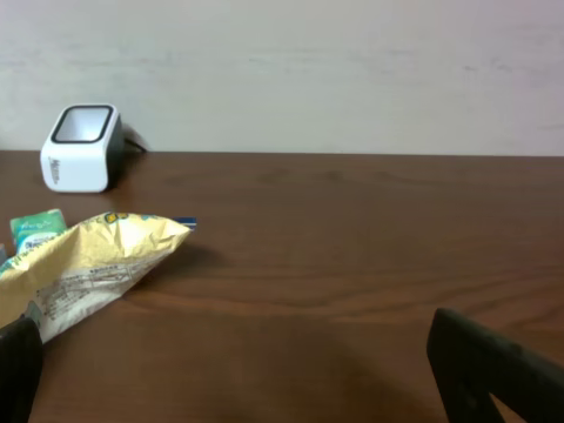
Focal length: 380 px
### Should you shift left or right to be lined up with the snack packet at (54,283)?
Looks like left.

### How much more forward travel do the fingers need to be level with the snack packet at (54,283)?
About 15.9 centimeters, forward only.

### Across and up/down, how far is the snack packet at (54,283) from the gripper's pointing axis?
Move 12.8 centimeters to the left and 9.4 centimeters down.

